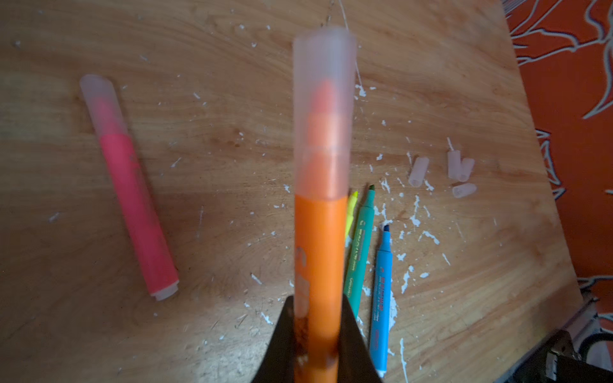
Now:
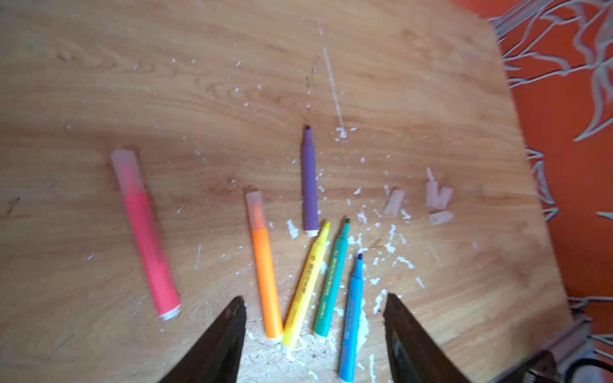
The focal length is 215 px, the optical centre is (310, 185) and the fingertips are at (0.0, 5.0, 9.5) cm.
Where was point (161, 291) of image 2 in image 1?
[152, 264]
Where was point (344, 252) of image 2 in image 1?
[370, 223]
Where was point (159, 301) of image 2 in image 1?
[150, 277]
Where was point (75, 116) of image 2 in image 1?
[29, 31]
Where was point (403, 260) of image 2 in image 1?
[428, 235]
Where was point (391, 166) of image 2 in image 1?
[412, 132]
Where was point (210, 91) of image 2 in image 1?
[210, 23]
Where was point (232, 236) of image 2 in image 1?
[241, 199]
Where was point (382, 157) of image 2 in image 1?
[403, 122]
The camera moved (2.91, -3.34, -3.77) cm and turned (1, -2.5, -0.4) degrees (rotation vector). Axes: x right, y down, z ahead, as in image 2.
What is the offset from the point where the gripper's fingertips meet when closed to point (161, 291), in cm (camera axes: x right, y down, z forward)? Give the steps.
Match in image 1: (152, 264)
Lens distortion: small, but non-square pixels can throw off triangulation
Depth by eye ≈ 16.8 cm
Right of the camera ≈ -11.7 cm
Down from the camera ≈ 7.8 cm
Offset = (right, down, depth) - fingertips = (-11.7, 7.8, 16.8) - (0.0, 5.0, 9.5) = (-11.7, 2.8, 7.3) cm
Would closing now pinch that exact spot? no
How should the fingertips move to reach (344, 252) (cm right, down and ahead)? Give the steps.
Match in image 1: (370, 223)
Lens distortion: small
With the camera's turn undone = (370, 223) rotated by (-1, 2.5, 0.4) degrees = (380, 228)
Shift in x = 380 - 344 = 36 px
Pixels from centre = 380 - 310 = 70 px
Depth = (focal length · move right - pixels from centre · move ahead) / shift = (215 · 2.91 - 70 · (-3.77)) / 36 = (625.65 - (-263.9)) / 36 = 889.55 / 36 = 24.7 cm
Right of the camera ≈ 4.0 cm
Down from the camera ≈ 7.3 cm
Offset = (right, down, depth) - fingertips = (4.0, 7.3, 24.7) - (0.0, 5.0, 9.5) = (4.0, 2.3, 15.2) cm
Would closing now pinch that exact spot? no
